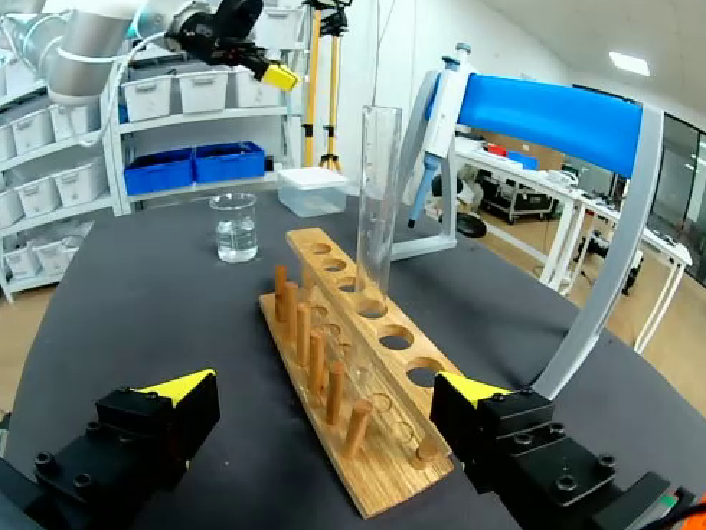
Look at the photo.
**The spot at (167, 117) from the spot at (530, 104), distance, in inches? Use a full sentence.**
The 3D distance between the spot at (167, 117) and the spot at (530, 104) comes to 66.8in.

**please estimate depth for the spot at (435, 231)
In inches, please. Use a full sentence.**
The estimated depth of the spot at (435, 231) from the camera is 21.6in.

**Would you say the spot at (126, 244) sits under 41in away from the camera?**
yep

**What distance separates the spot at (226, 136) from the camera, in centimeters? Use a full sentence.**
The spot at (226, 136) lies at roughly 199.6cm from the camera.

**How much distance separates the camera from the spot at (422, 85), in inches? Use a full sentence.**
From where the picture was taken, the spot at (422, 85) is about 13.3in away.

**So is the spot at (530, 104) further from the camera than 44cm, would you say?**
nope

